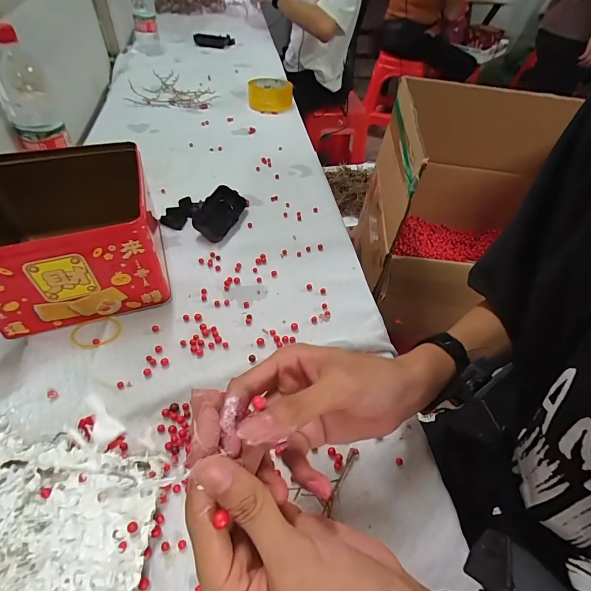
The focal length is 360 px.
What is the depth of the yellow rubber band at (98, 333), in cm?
39.9
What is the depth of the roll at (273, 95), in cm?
89.0
